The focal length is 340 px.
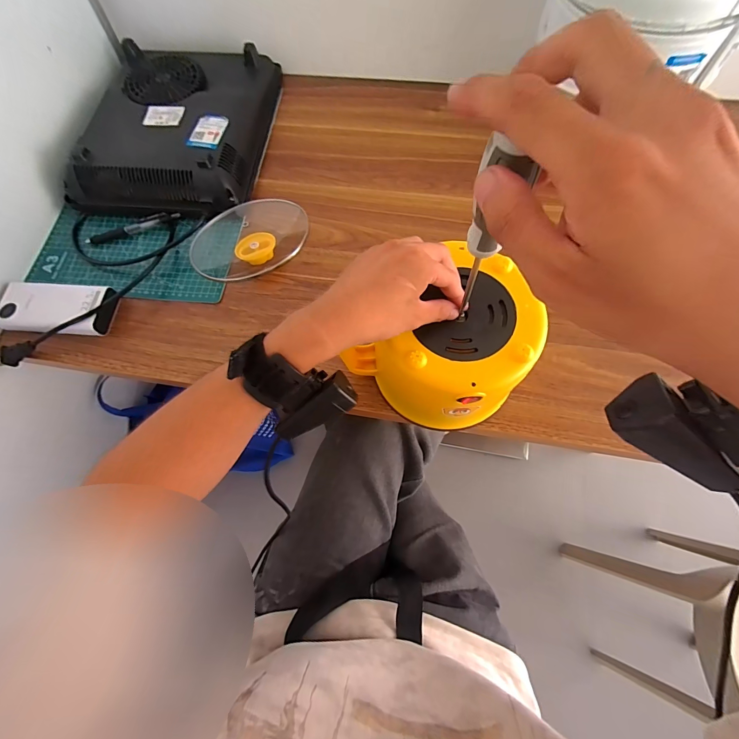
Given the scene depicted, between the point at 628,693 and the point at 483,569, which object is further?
the point at 483,569

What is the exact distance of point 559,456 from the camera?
1.028 m

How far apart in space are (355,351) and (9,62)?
0.609m

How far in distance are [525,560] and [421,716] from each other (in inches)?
36.28

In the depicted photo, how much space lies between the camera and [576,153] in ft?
0.377

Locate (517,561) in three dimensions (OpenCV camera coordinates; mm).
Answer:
(455, 591, 1059)

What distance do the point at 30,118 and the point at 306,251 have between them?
0.450m

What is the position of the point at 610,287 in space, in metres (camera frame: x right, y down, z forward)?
(0.090, -0.031, 0.129)

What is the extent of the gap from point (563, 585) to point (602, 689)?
223 mm

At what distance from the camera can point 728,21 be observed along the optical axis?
362 mm

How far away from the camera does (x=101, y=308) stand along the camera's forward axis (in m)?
0.455

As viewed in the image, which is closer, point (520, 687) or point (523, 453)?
point (520, 687)

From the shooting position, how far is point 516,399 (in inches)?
16.09

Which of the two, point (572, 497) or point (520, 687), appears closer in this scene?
point (520, 687)

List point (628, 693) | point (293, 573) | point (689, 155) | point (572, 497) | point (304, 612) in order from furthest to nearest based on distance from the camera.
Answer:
point (572, 497) → point (628, 693) → point (293, 573) → point (304, 612) → point (689, 155)

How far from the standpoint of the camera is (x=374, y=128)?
1.905 feet

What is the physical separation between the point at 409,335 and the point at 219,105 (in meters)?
0.529

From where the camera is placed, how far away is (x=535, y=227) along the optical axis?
0.447 feet

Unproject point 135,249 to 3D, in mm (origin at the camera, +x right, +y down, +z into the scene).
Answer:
(-354, -182, 519)

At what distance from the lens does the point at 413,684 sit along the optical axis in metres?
0.317

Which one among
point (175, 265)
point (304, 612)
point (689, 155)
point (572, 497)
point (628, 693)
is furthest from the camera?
point (572, 497)

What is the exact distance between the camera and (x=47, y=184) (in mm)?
556

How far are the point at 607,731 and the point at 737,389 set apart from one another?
119.6cm
